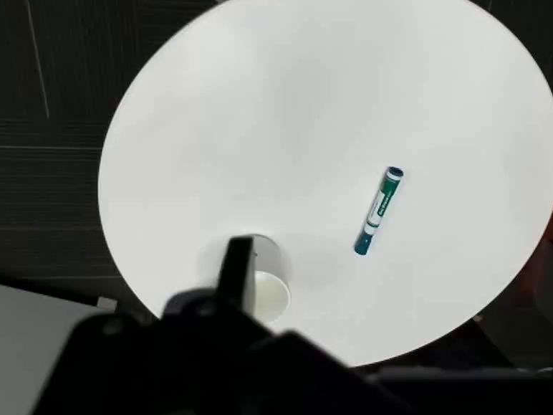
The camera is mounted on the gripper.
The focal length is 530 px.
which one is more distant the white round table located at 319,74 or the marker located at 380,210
marker
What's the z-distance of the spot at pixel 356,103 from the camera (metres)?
0.602
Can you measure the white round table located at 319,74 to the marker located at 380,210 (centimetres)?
20.0
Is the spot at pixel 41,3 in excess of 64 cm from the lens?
Yes.
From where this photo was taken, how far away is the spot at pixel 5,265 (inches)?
62.9
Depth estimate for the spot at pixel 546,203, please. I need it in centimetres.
70.0
